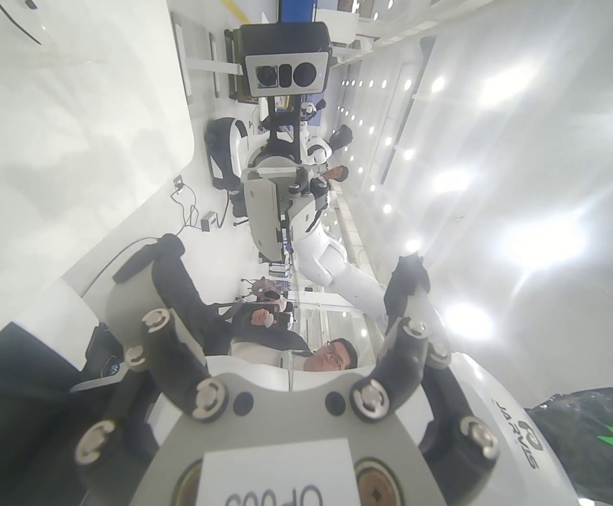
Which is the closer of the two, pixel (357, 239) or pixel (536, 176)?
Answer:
pixel (536, 176)
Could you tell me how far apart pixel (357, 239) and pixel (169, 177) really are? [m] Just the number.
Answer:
6.29
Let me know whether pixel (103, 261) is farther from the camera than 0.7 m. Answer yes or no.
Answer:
Yes
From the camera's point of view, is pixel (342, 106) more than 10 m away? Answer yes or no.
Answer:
No
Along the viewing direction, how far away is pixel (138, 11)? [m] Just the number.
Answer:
0.30
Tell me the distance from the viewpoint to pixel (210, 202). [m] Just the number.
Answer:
2.27
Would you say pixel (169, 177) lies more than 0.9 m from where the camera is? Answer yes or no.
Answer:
No
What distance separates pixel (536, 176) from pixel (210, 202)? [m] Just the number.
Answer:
4.32
